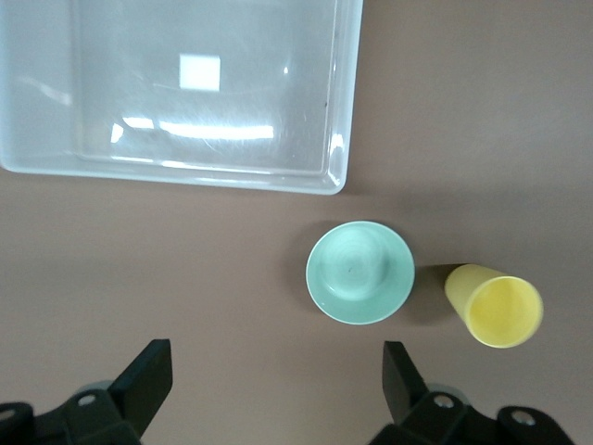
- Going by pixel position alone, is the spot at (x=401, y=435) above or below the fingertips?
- In the photo, the spot at (x=401, y=435) is below the fingertips.
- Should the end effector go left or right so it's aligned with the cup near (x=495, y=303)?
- Right, as far as I can tell.
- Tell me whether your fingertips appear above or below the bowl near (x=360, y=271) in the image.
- The fingertips appear below the bowl near (x=360, y=271) in the image.
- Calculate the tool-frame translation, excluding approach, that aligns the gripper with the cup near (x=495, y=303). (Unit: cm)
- You'd move 23.6 cm to the right and 4.8 cm down.
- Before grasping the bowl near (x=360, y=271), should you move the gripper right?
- yes
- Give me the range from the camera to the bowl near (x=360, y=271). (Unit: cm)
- Somewhere near 44.1 cm.
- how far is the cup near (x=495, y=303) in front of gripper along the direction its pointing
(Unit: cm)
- About 24.4 cm, forward only.
